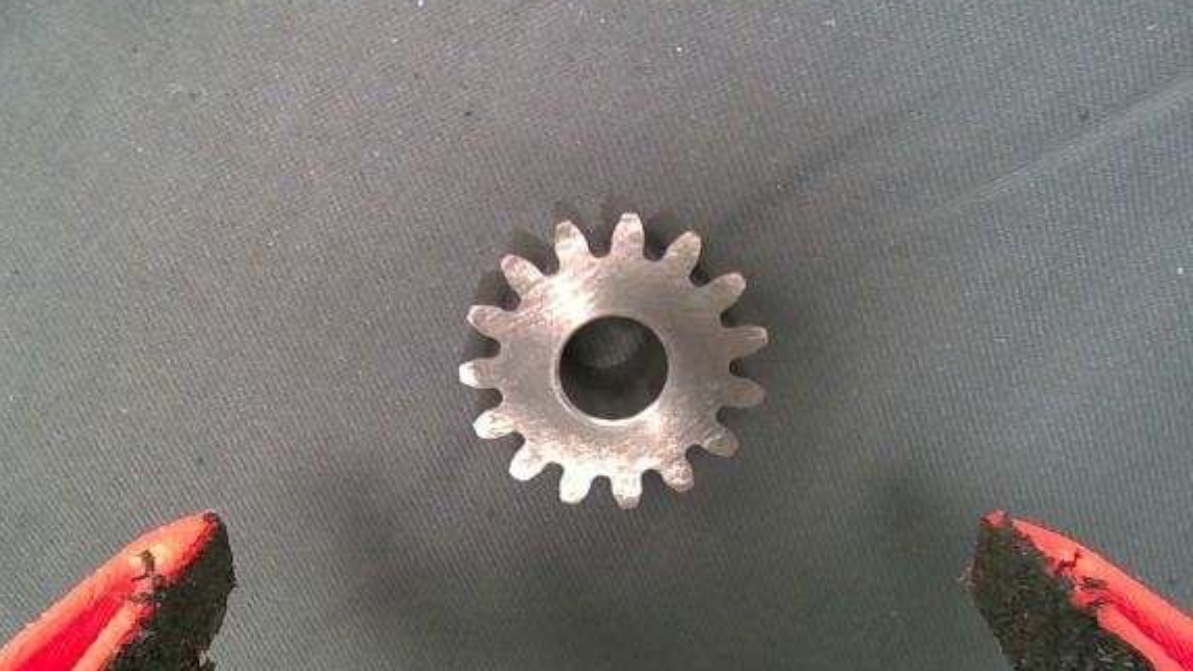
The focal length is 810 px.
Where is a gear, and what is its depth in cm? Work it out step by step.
Location: (626, 285)
Opposite edges: (608, 478), (618, 220)
Span in the image = √((618 - 608)² + (478 - 220)²) = 258 px
Real span ≈ 3.7 cm
Distance = focal length × real span / span in the image = 810 × 3.7 / 258 = 11.6 cm
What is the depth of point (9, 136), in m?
0.12
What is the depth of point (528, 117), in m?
0.12
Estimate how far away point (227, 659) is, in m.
0.14
